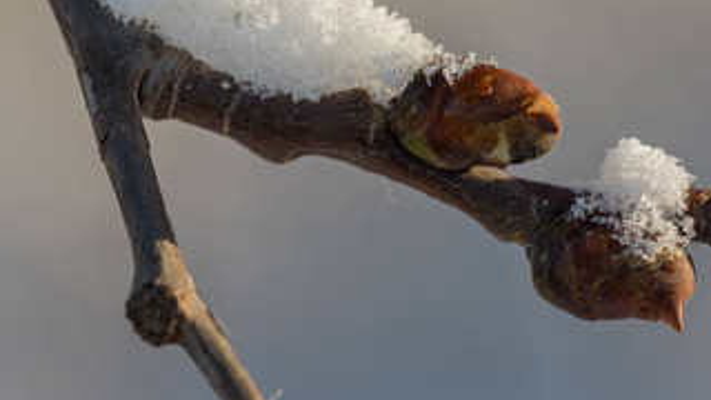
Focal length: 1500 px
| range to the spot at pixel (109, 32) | 87 mm. |
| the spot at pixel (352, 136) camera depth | 89 mm. |
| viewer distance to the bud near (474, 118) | 87 mm. |
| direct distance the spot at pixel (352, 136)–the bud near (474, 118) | 8 mm. |
